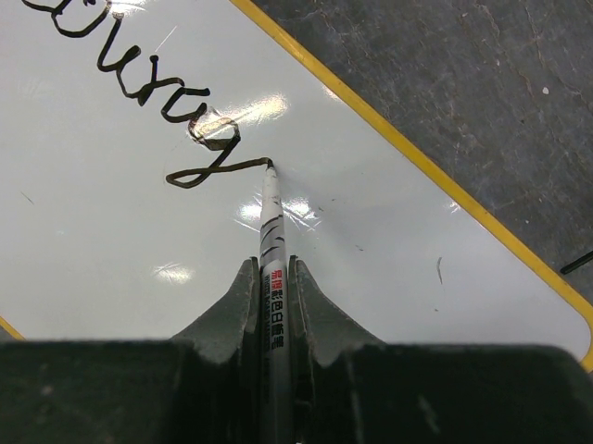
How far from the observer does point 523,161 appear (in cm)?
39.4

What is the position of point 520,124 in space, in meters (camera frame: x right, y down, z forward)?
(0.219, -0.096, 0.399)

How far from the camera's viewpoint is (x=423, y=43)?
15.75 inches

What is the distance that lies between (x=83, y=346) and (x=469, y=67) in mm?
446

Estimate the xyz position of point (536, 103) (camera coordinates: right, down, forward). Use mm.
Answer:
(239, -118, 405)

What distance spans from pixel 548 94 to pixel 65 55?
1.398 feet

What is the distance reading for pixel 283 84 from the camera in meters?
0.179

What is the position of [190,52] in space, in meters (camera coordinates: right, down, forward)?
(-0.049, -0.079, 0.184)

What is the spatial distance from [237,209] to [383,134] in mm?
79

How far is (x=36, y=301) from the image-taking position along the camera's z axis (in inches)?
10.50

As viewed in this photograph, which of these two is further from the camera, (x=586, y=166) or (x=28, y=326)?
(x=586, y=166)

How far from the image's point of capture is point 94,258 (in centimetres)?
23.9

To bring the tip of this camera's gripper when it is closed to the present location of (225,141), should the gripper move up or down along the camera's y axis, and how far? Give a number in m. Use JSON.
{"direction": "up", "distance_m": 0.056}

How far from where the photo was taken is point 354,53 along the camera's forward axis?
39.0 cm

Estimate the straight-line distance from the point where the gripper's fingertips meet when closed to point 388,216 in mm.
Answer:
62

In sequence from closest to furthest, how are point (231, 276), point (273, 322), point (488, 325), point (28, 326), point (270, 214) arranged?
1. point (273, 322)
2. point (270, 214)
3. point (488, 325)
4. point (231, 276)
5. point (28, 326)

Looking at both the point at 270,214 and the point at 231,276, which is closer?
the point at 270,214

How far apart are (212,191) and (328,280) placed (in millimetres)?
73

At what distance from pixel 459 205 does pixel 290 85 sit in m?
0.090

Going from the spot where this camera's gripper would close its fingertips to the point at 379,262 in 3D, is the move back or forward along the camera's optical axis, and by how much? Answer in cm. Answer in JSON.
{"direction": "forward", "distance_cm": 4.1}

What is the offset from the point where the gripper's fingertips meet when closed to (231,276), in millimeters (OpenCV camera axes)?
(-28, 12, 64)

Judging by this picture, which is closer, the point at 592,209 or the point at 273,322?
the point at 273,322

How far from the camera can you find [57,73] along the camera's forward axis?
206 mm

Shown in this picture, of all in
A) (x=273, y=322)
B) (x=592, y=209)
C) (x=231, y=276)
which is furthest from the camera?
(x=592, y=209)

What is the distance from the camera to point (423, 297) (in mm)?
188

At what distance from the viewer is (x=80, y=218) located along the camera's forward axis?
0.232 metres

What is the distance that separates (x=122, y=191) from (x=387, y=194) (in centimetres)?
14.2
